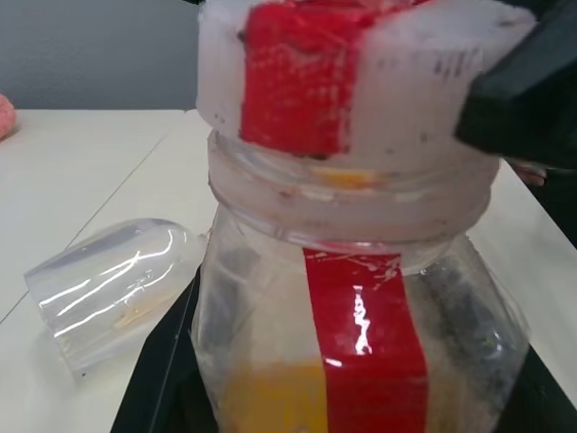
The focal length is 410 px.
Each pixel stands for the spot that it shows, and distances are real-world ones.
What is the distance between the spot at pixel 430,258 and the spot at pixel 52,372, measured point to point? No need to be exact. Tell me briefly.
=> Around 24 cm.
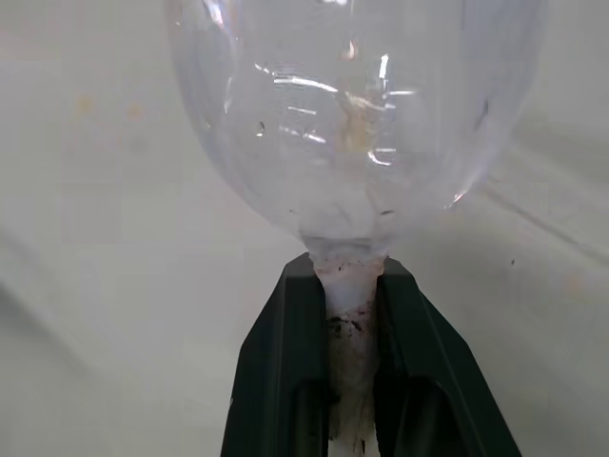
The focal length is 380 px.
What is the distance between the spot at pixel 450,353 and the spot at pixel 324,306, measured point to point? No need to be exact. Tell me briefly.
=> Around 2 cm.
